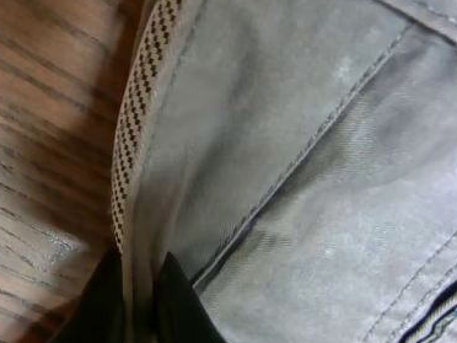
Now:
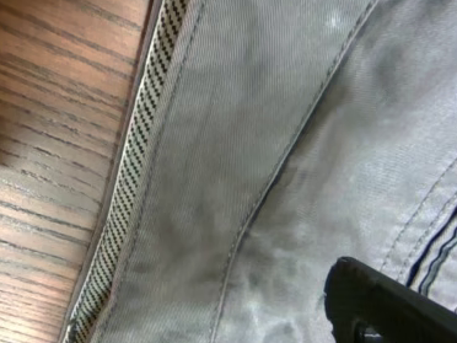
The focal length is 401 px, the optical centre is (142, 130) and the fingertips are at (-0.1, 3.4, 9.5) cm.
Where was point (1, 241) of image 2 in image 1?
out of view
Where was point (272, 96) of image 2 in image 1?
[252, 151]
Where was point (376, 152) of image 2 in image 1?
[359, 225]
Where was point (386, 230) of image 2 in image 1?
[360, 320]
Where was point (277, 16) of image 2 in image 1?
[281, 56]
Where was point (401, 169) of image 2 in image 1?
[385, 249]
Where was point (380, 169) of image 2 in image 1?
[362, 246]
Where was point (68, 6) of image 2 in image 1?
[20, 10]
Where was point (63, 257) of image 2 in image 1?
out of view
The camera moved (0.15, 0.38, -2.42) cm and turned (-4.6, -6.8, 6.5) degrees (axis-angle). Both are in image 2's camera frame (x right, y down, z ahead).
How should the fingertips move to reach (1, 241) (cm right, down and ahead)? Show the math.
Match in image 1: out of view, so can't triangulate
Depth by eye ≈ 13.3 cm
Right of the camera = (x − centre x) × depth ÷ focal length = (1 − 142) × 13.3 ÷ 401 = -4.7 cm
Down from the camera = (y − centre y) × depth ÷ focal length = (241 − 130) × 13.3 ÷ 401 = 3.7 cm
From the fingertips = (right, down, depth) − fingertips = (-4.7, 3.7, 13.3) − (-0.1, 3.4, 9.5) = (-4.6, 0.3, 3.8) cm
Between the fingers? no
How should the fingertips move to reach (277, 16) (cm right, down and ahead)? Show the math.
Match in image 1: (281, 56)
Lens distortion: small
Without the rotation = (281, 56) rotated by (4.6, 6.8, -6.5) degrees = (328, -2)
Disparity in x = 328 − 277 = 51 px
Pixels from centre = 328 − 142 = 186 px
Depth = (focal length × move right − pixels from centre × move ahead) ÷ disparity = (401 × 0.15 − 186 × (-2.42)) ÷ 51 = (60.15 − (-450.12)) ÷ 51 = 510.27 ÷ 51 = 10.0 cm
Right of the camera = (x − centre x) × depth ÷ focal length = (277 − 142) × 10.0 ÷ 401 = 3.4 cm
Down from the camera = (y − centre y) × depth ÷ focal length = (16 − 130) × 10.0 ÷ 401 = -2.8 cm
From the fingertips = (right, down, depth) − fingertips = (3.4, -2.8, 10.0) − (-0.1, 3.4, 9.5) = (3.5, -6.2, 0.5) cm
Between the fingers? no
